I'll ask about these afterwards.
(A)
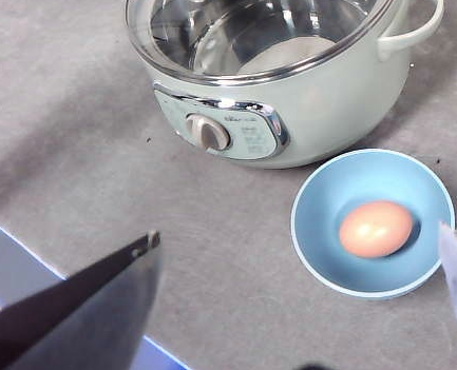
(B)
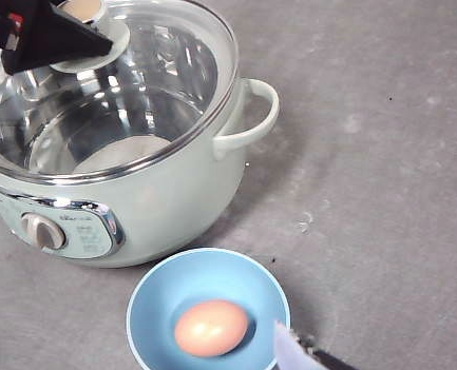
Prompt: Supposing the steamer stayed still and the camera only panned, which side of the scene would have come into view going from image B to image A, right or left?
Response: Left.

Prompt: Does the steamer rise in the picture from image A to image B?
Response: No.

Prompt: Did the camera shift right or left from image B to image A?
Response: Left.

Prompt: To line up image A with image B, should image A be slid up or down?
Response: Down.

